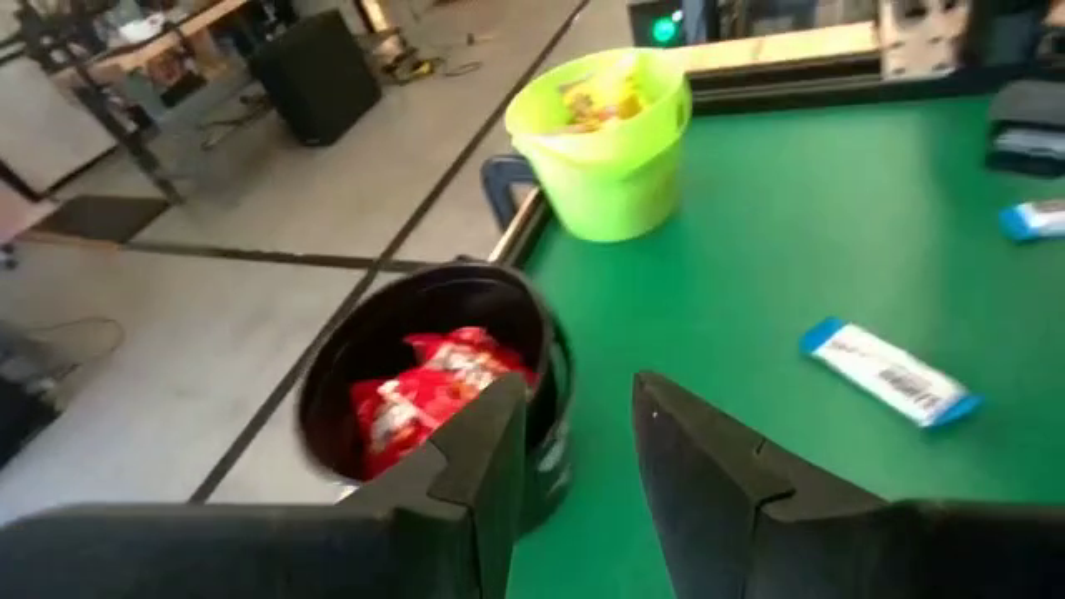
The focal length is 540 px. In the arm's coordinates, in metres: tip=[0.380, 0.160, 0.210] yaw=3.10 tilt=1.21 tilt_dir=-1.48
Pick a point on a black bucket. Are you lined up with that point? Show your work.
Black bucket: at (463, 293)
Where the gripper would land if lowered vertically: below the picture
Gap right in the picture ~ -0.096 m
Gap up in the picture ~ 0.184 m
Picture right, in the arm's axes = (cos(yaw), sin(yaw)) = (cos(3.10), sin(3.10)) = (-0.999, 0.042)
Picture up, in the arm's axes = (-sin(yaw), cos(yaw)) = (-0.042, -0.999)
Move = gap right * picture right + gap up * picture up = -0.096 * (-0.999, 0.042) + 0.184 * (-0.042, -0.999) = (0.088, -0.188) m
Goal = tip + move = (0.380, 0.160) + (0.088, -0.188) = (0.468, -0.028) m
Length of the move = sqrt(0.088**2 + (-0.188)**2) = 0.208 m
Lined up (within 0.02 m)? 0.208 >= 0.02, so no
